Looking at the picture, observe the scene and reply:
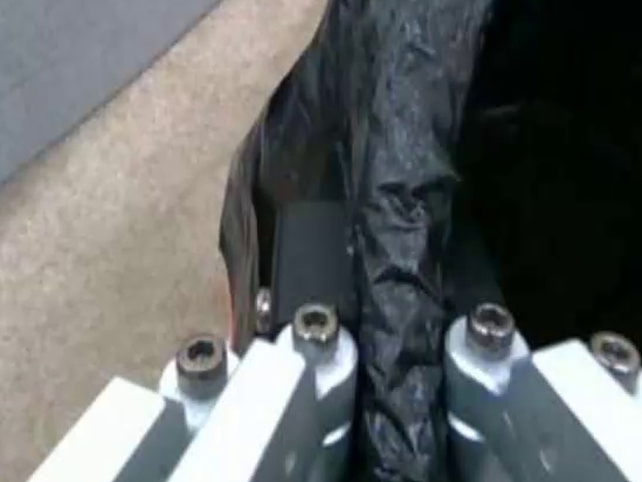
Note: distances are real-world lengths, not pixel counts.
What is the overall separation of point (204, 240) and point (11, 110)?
182 millimetres

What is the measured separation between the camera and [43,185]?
0.514 meters

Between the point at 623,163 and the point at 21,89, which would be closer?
the point at 623,163

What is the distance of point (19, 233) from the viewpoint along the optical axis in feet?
1.608

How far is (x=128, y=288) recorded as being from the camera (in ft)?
1.599

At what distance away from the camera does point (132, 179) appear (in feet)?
1.746

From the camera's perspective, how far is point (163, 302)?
48.7 cm

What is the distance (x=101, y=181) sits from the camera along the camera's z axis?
52.5 centimetres

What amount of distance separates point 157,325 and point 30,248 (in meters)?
0.124

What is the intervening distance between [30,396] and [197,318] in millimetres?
133

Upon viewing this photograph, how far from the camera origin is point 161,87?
58.3 centimetres

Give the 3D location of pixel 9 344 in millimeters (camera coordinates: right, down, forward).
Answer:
(-248, 62, 451)

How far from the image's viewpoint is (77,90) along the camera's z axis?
52.0 cm

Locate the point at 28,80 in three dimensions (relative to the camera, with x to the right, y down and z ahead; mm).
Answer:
(-246, -102, 467)

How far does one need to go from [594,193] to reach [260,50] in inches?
18.37

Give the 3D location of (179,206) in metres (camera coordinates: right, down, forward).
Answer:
(-0.132, -0.025, 0.528)

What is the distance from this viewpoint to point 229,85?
0.597m

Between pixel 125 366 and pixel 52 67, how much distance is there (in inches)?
8.04

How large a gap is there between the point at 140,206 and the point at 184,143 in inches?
2.70
